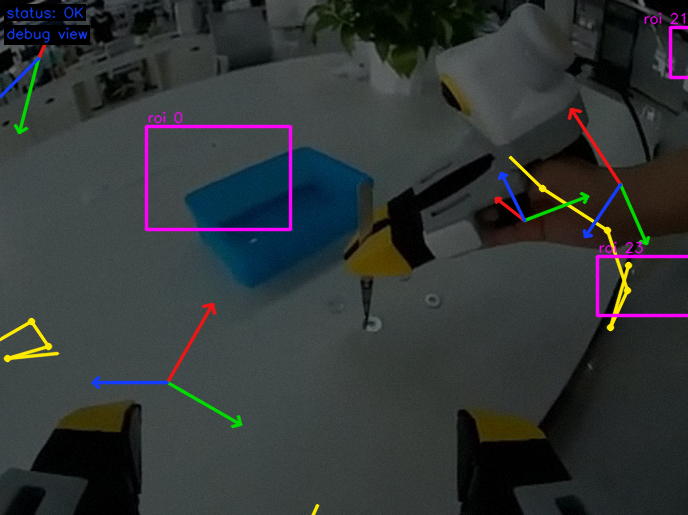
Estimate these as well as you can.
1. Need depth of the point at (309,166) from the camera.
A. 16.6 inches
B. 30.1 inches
A
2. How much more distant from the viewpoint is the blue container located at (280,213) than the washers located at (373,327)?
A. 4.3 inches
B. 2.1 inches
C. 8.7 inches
A
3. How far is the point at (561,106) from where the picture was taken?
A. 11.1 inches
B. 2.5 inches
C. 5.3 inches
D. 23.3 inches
C
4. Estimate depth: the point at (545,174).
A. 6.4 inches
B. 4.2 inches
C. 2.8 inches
A
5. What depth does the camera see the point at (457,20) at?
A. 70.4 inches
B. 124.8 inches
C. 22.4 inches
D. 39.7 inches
C
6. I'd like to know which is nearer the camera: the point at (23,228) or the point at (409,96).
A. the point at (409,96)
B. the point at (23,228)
B
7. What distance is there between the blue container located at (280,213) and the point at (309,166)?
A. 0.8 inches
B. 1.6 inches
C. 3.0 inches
C
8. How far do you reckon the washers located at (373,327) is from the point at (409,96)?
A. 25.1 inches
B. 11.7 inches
A
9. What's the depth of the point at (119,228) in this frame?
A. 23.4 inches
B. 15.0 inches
B
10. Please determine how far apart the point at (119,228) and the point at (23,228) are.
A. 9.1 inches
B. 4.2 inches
A
